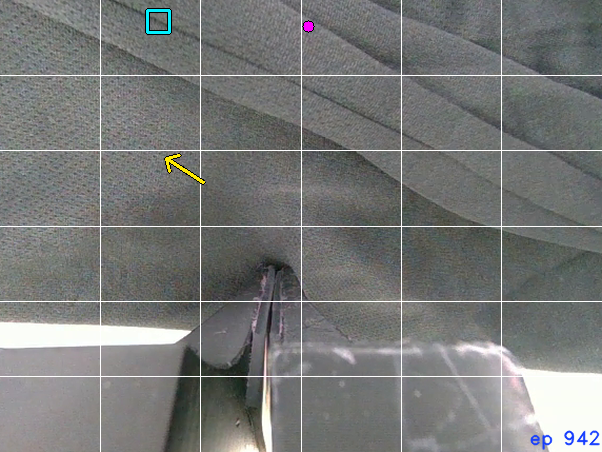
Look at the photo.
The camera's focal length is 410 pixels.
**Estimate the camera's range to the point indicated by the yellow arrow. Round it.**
I'd estimate 11 cm.

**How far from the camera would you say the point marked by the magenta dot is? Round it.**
10 cm from the camera.

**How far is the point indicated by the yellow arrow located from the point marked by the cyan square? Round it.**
Just about 3 cm.

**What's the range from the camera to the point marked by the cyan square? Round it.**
Estimated at 10 cm.

